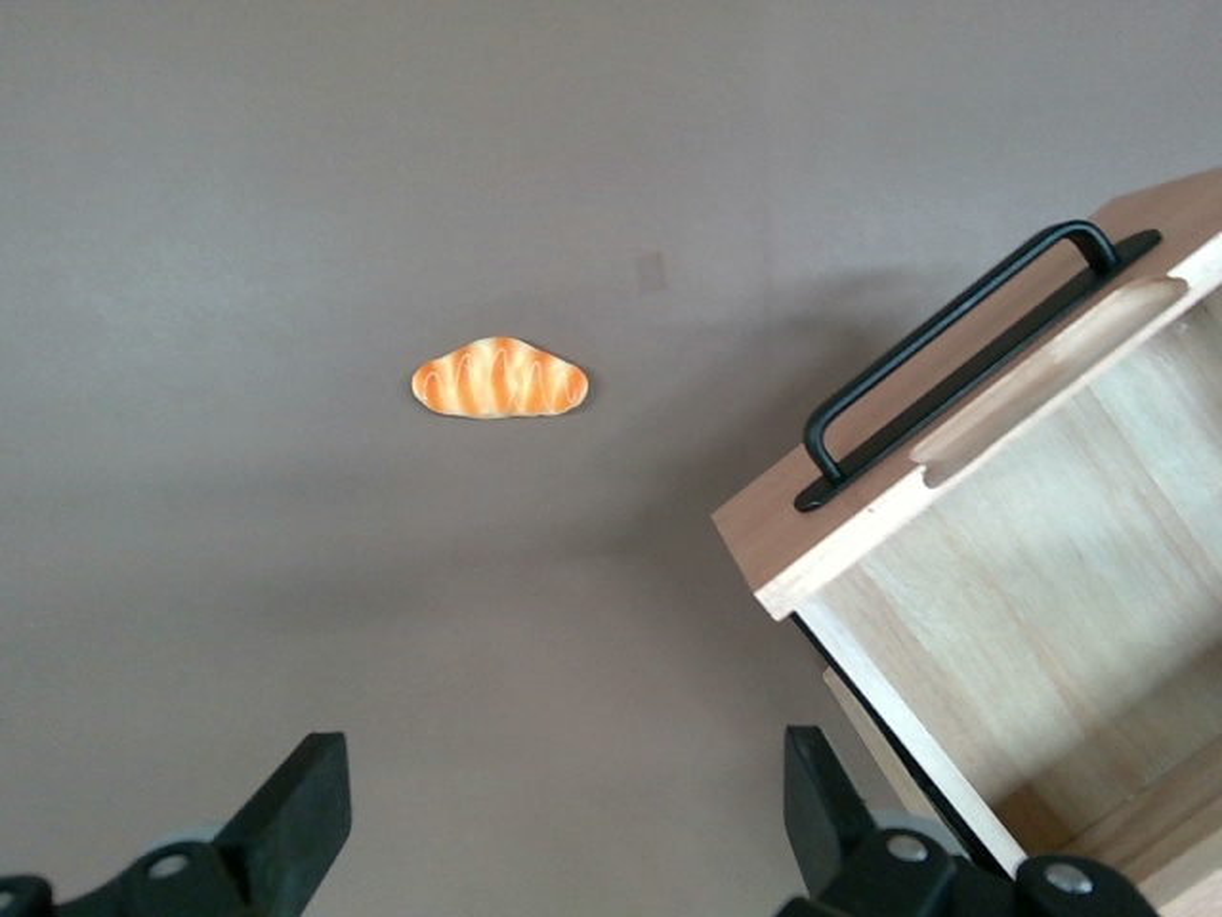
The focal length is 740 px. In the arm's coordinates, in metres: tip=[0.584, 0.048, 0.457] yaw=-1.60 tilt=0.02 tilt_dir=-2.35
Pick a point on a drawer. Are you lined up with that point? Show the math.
Drawer: pixel (1041, 554)
Going straight down, the gripper lands at: (591, 436)
Gap right in the picture ~ 0.256 m
Gap up in the picture ~ -0.043 m
Picture right, in the arm's axes = (cos(yaw), sin(yaw)) = (cos(-1.60), sin(-1.60)) = (-0.029, -1.000)
Picture up, in the arm's axes = (-sin(yaw), cos(yaw)) = (1.000, -0.029)
Move = gap right * picture right + gap up * picture up = 0.256 * (-0.029, -1.000) + (-0.043) * (1.000, -0.029) = (-0.050, -0.255) m
New position = tip + move = (0.584, 0.048) + (-0.050, -0.255) = (0.534, -0.207) m
Distance to move = sqrt((-0.050)**2 + (-0.255)**2) = 0.260 m
Lined up (within 0.02 m)? 0.260 >= 0.02, so no
